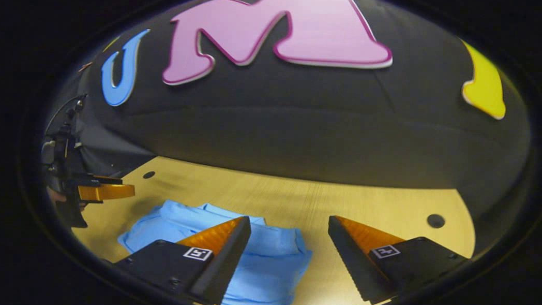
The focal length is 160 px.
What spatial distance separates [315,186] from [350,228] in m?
0.320

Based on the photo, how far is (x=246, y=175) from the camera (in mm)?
482

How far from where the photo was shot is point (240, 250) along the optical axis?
0.100 m

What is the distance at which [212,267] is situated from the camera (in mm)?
56

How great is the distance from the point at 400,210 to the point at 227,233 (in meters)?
0.434

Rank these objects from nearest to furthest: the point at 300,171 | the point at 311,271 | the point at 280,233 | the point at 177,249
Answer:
the point at 177,249 < the point at 311,271 < the point at 280,233 < the point at 300,171

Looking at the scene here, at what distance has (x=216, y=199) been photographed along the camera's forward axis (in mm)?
396

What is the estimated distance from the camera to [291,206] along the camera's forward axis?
363 mm

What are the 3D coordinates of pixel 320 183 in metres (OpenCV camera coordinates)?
(0.141, 0.099, 0.424)

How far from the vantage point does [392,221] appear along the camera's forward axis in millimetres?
255

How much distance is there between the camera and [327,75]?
8.32 inches

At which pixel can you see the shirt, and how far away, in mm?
[266, 270], 202 mm

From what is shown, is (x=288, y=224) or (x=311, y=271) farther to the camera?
(x=288, y=224)

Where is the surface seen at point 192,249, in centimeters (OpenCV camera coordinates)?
(-5.2, 6.6, 6.8)

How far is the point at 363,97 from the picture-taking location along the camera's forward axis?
212 mm

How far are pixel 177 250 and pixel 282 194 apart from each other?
0.357 meters

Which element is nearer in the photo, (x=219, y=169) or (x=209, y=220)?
(x=209, y=220)

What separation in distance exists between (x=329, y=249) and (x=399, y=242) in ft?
0.781
